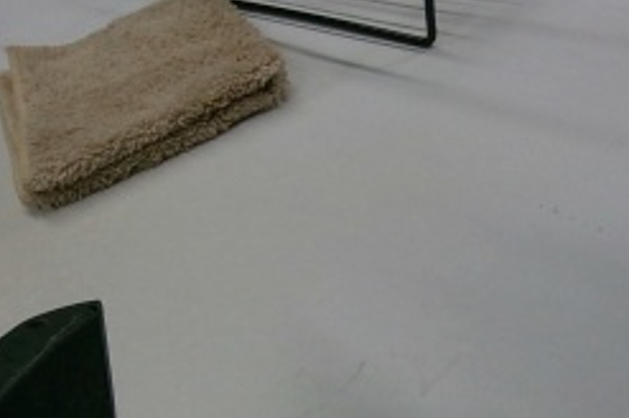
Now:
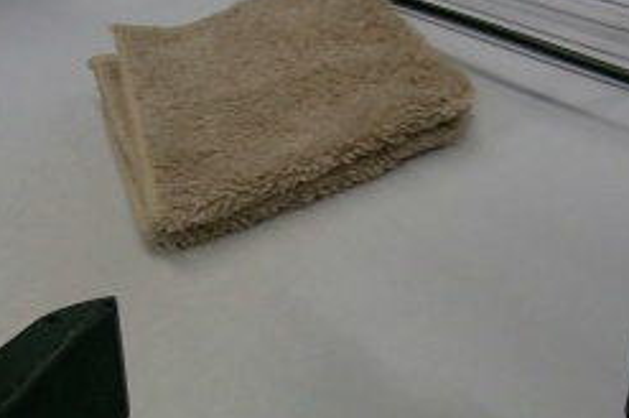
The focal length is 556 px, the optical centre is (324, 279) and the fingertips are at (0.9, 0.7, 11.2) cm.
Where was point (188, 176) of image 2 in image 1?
[55, 147]
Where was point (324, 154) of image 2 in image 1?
[161, 118]
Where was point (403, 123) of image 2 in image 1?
[224, 88]
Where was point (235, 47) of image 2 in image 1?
[106, 53]
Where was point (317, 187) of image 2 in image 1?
[161, 148]
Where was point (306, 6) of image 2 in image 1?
[167, 17]
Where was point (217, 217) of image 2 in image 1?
[78, 177]
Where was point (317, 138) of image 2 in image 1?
[157, 108]
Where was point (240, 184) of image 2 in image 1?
[93, 148]
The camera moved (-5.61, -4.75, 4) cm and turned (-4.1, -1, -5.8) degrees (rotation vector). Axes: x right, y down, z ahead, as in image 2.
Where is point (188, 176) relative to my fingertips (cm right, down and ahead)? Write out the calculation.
Same point in image 1: (55, 147)
Lens distortion: small
Corrected for the turn = (55, 147) rotated by (4.1, 1, 5.8) degrees = (78, 79)
Shift in x = 78 − 188 = -110 px
Pixels from centre = 78 − 324 = -246 px
Depth = (focal length × move right − pixels from centre × move ahead) ÷ shift = (556 × (-5.61) − (-246) × 4) ÷ (-110) = (-3119.16 − (-984)) ÷ (-110) = -2135.16 ÷ (-110) = 19.4 cm
Right of the camera = (x − centre x) × depth ÷ focal length = (188 − 324) × 19.4 ÷ 556 = -4.7 cm
Down from the camera = (y − centre y) × depth ÷ focal length = (176 − 279) × 19.4 ÷ 556 = -3.6 cm
Offset = (right, down, depth) − fingertips = (-4.7, -3.6, 19.4) − (0.9, 0.7, 11.2) = (-5.6, -4.3, 8.2) cm
Would the fingertips close on that exact spot? no
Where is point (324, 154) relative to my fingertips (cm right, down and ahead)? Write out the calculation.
Same point in image 1: (161, 118)
Lens distortion: small
Corrected for the turn = (161, 118) rotated by (4.1, 1, 5.8) degrees = (187, 59)
Shift in x = 187 − 324 = -137 px
Pixels from centre = 187 − 324 = -137 px
Depth = (focal length × move right − pixels from centre × move ahead) ÷ shift = (556 × (-5.61) − (-137) × 4) ÷ (-137) = (-3119.16 − (-548)) ÷ (-137) = -2571.16 ÷ (-137) = 18.8 cm
Right of the camera = (x − centre x) × depth ÷ focal length = (324 − 324) × 18.8 ÷ 556 = 0.0 cm
Down from the camera = (y − centre y) × depth ÷ focal length = (154 − 279) × 18.8 ÷ 556 = -4.2 cm
Offset = (right, down, depth) − fingertips = (0.0, -4.2, 18.8) − (0.9, 0.7, 11.2) = (-0.9, -4.9, 7.6) cm
Would the fingertips close on that exact spot? no
